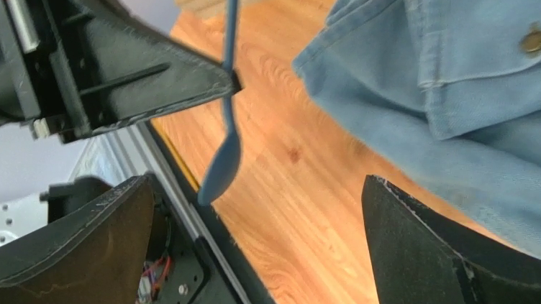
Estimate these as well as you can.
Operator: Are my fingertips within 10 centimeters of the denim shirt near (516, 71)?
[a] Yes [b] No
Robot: [b] No
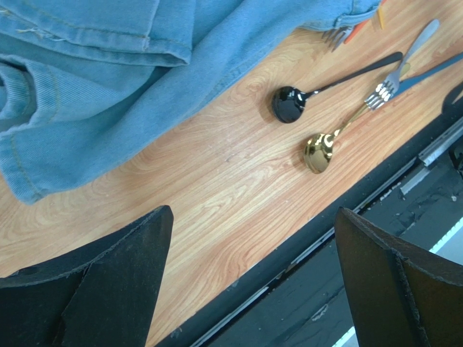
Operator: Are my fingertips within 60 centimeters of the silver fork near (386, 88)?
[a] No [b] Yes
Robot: [b] Yes
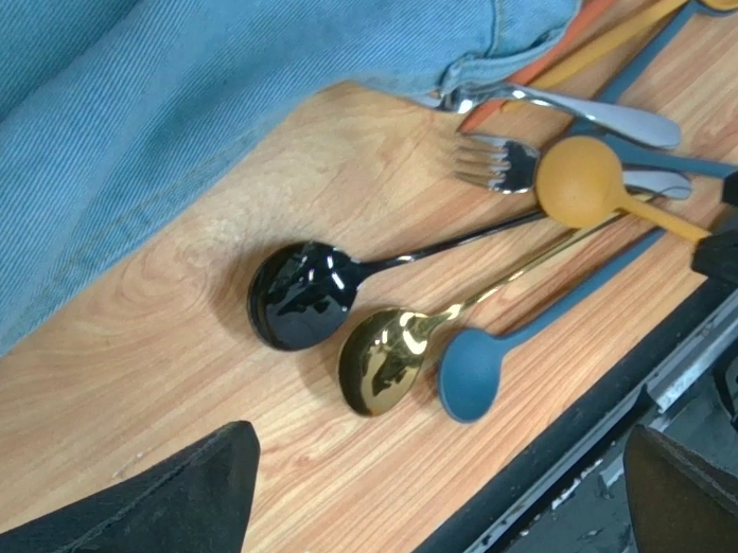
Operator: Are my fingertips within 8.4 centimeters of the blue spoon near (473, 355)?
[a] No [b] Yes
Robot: [a] No
